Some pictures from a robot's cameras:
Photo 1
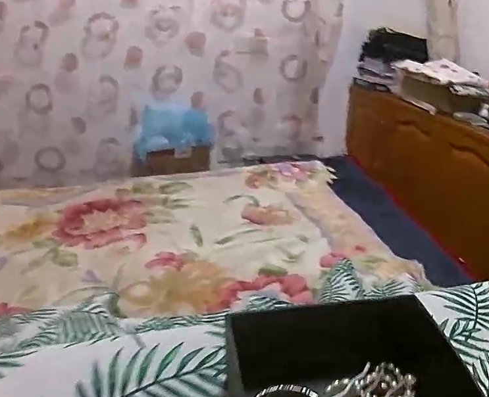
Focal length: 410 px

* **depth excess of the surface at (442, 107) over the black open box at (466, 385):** 4.6 ft.
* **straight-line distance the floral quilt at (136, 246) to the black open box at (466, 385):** 2.8 ft.
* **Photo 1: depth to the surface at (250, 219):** 3.6 ft.
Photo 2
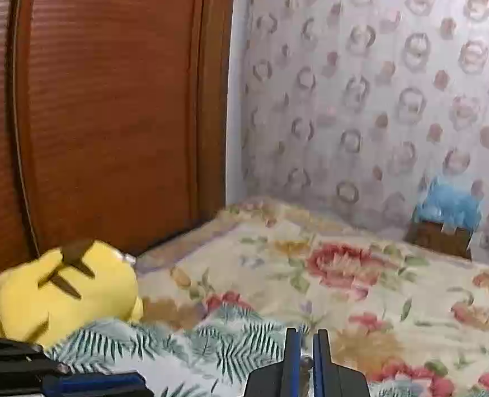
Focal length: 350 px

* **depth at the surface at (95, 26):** 2.8 ft.
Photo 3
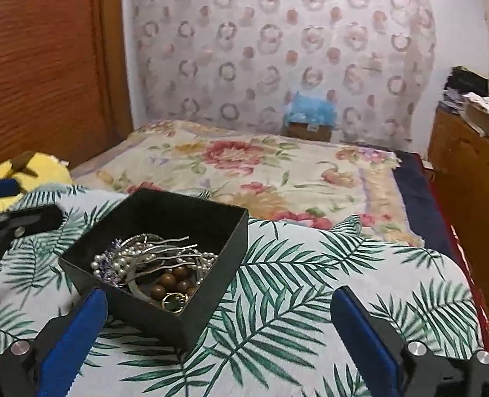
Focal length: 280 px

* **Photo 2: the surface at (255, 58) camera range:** 7.1 ft.
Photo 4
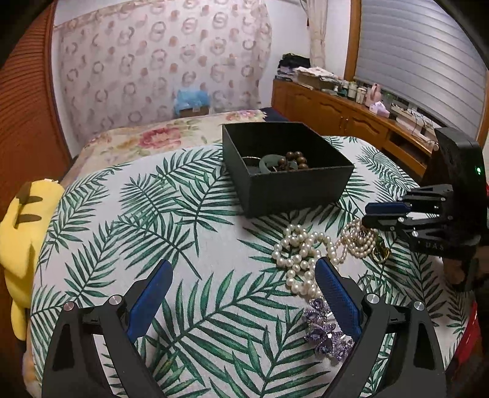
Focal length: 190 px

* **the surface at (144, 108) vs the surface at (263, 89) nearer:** The surface at (144, 108).
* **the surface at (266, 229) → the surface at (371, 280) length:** 0.4 ft.
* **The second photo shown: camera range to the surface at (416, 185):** 6.0 ft.
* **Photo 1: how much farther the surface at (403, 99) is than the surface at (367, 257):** 2.9 ft.
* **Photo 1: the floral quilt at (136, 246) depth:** 3.1 ft.
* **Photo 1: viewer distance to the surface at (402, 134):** 6.0 ft.
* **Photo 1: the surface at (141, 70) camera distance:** 6.2 ft.
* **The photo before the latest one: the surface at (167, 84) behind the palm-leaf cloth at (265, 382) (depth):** 6.3 ft.
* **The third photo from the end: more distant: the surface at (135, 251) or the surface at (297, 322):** The surface at (135, 251).
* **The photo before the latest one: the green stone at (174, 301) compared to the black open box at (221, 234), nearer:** The green stone.
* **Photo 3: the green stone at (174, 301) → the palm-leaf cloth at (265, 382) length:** 0.3 ft.
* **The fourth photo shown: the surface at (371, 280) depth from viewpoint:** 0.5 ft.
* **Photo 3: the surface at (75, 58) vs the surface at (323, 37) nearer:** The surface at (75, 58).
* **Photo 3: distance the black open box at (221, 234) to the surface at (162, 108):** 7.2 ft.
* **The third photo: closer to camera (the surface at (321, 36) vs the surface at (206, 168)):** The surface at (206, 168).
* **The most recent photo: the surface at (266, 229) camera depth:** 0.6 ft.
